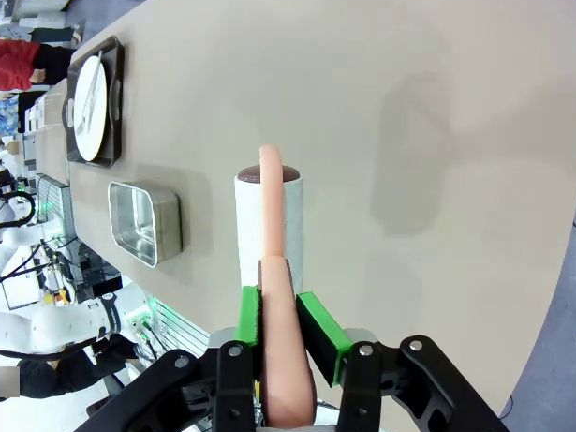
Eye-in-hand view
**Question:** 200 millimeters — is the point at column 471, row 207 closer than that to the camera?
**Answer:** no

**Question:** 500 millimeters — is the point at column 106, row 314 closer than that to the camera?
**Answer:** no

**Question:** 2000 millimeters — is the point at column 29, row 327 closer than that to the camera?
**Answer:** yes

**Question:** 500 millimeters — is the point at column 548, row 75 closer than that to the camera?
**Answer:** yes

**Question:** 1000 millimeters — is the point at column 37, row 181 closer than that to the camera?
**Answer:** no

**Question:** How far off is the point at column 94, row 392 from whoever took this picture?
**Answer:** approximately 274.8 centimeters

